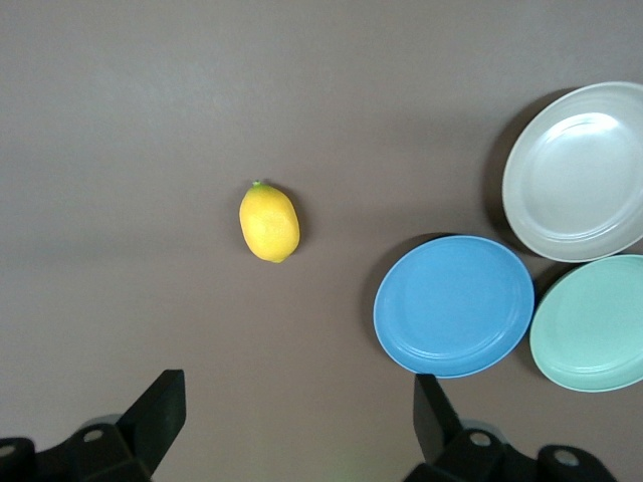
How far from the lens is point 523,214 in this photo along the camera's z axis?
45.2 centimetres

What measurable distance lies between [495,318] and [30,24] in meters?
0.629

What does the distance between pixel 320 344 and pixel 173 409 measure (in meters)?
0.399

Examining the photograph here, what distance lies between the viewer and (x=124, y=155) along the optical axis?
44.6cm

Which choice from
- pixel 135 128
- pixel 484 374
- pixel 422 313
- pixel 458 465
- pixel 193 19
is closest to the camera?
pixel 458 465

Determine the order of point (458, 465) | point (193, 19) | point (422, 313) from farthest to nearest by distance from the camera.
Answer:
point (422, 313)
point (193, 19)
point (458, 465)

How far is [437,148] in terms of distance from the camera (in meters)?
0.442

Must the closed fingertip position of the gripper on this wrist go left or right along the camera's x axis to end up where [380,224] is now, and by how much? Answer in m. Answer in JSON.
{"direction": "right", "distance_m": 0.078}

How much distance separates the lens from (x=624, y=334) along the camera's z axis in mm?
513

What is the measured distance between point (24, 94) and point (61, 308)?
265 millimetres

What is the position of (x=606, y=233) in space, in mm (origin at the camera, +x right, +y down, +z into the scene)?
(336, -14, 460)

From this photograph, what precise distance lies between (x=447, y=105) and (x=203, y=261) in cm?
34.2

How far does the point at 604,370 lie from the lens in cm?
52.9

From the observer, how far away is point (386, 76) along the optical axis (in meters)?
0.418

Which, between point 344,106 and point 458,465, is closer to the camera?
point 458,465

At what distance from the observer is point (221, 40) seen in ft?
1.335

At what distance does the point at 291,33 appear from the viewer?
0.405m

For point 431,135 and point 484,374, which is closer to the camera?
point 431,135

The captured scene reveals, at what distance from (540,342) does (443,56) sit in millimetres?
378

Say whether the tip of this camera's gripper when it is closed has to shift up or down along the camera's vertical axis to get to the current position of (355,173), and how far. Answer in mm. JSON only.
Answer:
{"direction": "up", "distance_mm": 146}

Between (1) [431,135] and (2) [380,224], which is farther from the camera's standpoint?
(2) [380,224]

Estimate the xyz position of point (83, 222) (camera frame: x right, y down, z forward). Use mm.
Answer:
(-295, -28, 473)

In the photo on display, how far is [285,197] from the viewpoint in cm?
43.3

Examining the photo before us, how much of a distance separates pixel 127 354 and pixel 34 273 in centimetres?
15.7

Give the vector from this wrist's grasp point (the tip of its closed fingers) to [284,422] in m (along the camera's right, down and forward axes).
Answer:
(-0.048, 0.199, 0.407)

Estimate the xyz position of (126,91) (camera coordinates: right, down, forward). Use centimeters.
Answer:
(-21.8, -16.8, 42.4)

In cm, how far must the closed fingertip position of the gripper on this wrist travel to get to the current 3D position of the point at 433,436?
6.1
